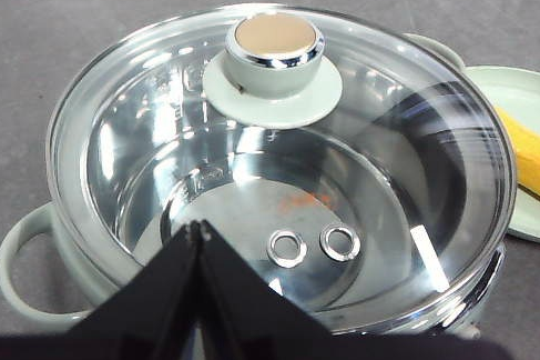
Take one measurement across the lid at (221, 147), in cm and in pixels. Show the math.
Physical span ≈ 23.6 cm
Endpoints: (56, 112), (510, 209)
Apparent span = √((510 - 56)² + (209 - 112)²) = 464 px
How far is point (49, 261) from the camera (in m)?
0.384
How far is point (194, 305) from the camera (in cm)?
11.4
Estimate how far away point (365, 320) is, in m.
0.195
